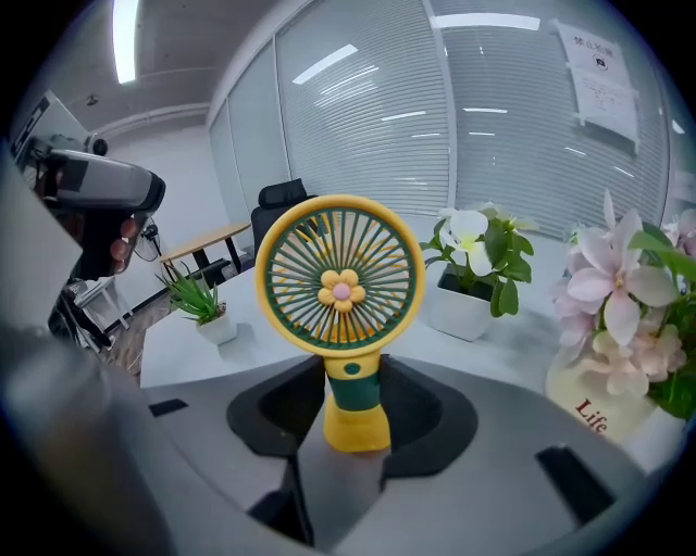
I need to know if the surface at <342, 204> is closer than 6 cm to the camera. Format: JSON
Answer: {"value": false}
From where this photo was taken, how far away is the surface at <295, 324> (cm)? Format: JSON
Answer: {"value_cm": 9.2}
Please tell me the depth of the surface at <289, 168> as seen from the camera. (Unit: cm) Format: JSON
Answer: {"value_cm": 106.5}
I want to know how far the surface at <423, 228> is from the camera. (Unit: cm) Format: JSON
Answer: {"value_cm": 56.3}
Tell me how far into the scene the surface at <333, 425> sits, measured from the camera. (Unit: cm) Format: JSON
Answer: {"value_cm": 10.7}
